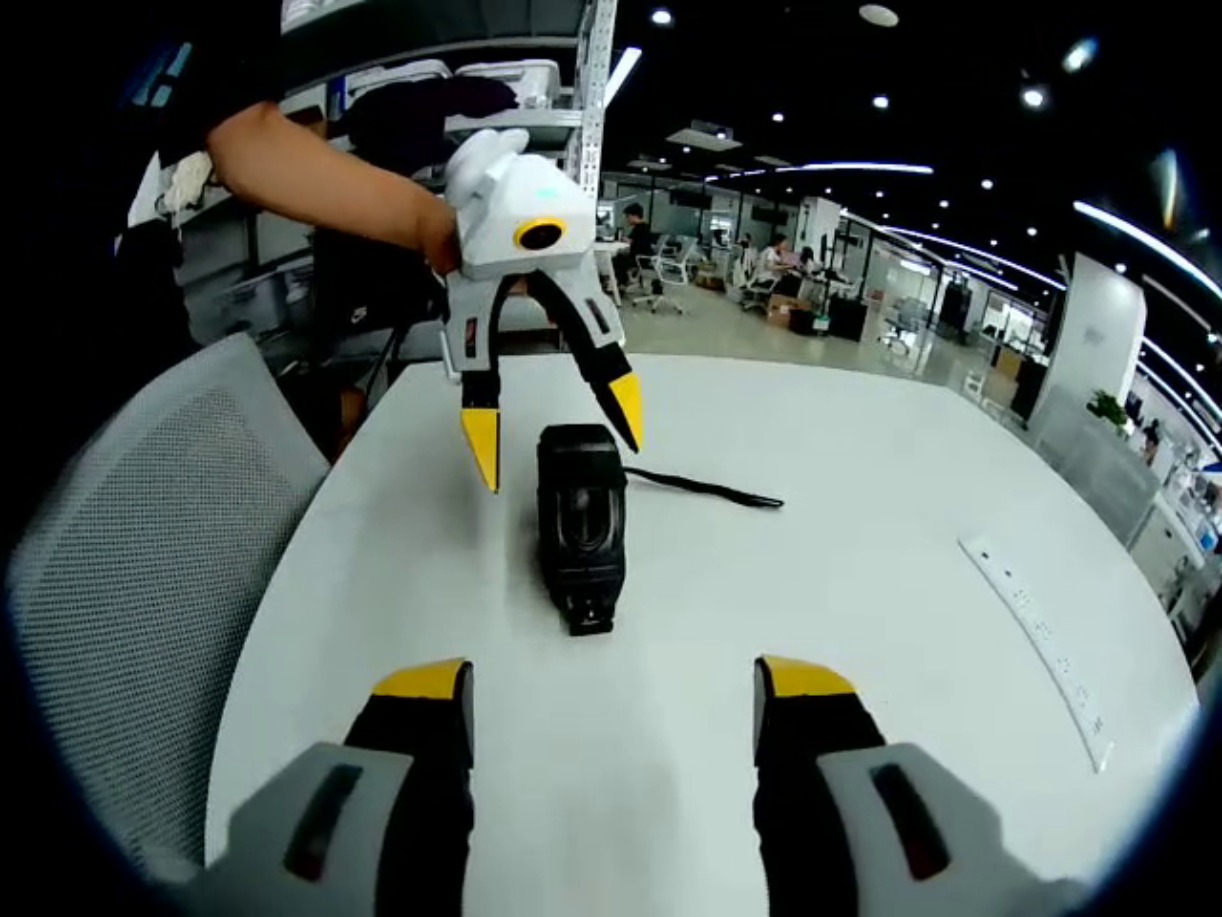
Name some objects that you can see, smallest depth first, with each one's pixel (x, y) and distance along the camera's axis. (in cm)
white office chair: [909, 316], 415.9 cm
white office chair: [638, 285], 441.5 cm
white office chair: [669, 274], 453.7 cm
white office chair: [757, 293], 471.7 cm
white office chair: [739, 268], 479.3 cm

